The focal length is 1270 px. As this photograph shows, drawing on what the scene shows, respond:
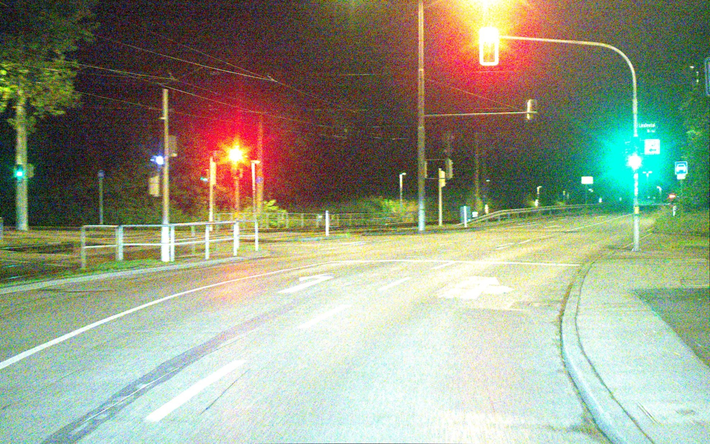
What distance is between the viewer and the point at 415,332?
14.5m

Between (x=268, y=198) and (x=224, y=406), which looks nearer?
(x=224, y=406)

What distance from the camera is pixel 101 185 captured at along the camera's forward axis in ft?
224

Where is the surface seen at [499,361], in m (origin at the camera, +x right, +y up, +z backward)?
(1.42, -1.38, -12.26)

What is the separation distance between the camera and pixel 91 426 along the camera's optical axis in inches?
334

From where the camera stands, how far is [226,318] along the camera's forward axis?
1610 centimetres

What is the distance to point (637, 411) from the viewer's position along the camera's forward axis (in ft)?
28.9

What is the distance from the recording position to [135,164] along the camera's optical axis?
68.4 m

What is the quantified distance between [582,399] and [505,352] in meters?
3.02

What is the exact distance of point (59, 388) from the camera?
10.2m

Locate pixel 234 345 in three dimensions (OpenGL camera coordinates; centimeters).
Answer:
(-124, -133, -1332)

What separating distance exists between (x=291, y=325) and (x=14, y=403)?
233 inches

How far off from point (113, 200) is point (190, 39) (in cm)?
1019

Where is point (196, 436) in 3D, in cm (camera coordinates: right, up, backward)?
(-101, -140, -815)

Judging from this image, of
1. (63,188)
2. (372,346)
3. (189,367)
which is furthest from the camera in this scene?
(63,188)

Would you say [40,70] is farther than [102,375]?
Yes

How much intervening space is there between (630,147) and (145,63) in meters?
39.8

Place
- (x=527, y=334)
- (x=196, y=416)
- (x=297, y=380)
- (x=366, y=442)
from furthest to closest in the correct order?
(x=527, y=334) > (x=297, y=380) > (x=196, y=416) > (x=366, y=442)

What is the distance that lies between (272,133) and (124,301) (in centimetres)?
6154

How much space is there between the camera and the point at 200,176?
2765 inches

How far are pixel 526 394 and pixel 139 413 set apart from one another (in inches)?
123

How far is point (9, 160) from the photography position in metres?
73.4

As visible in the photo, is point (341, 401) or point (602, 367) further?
point (602, 367)
